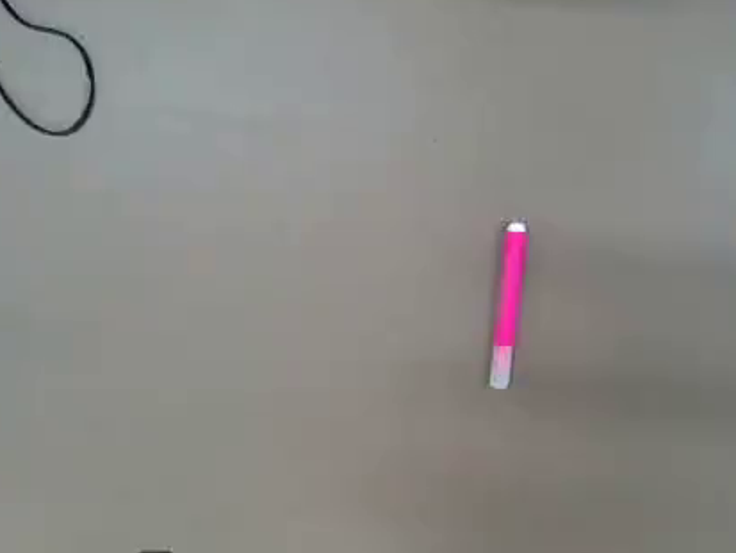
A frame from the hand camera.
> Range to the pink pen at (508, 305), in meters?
0.538
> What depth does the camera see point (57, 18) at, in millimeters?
550
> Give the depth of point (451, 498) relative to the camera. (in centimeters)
57.9
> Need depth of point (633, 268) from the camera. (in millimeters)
535
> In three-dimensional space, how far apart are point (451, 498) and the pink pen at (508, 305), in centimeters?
17.7
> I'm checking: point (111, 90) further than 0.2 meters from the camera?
yes
